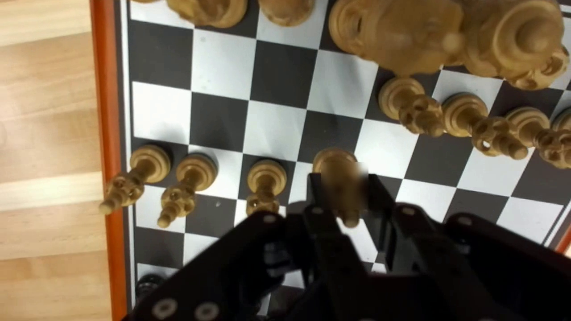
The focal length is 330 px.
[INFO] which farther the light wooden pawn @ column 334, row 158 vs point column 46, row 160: Point column 46, row 160
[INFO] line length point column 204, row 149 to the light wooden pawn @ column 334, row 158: 10.2 centimeters
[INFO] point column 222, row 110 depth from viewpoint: 22.7 centimeters
